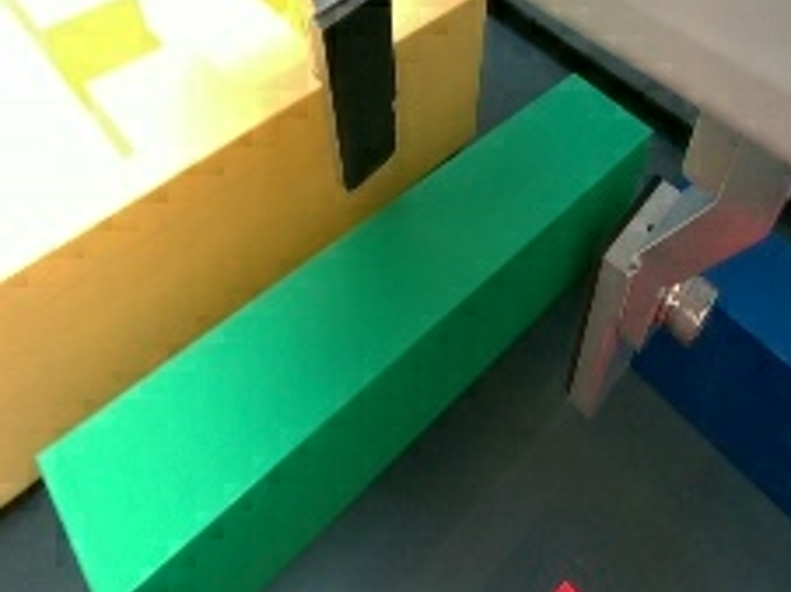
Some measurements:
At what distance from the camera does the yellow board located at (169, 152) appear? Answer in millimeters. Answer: 147 millimeters
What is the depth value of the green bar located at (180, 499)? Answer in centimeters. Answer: 11.9 centimeters
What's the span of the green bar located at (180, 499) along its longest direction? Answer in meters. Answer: 0.194 meters
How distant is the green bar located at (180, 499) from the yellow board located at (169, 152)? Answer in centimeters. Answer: 7.3 centimeters
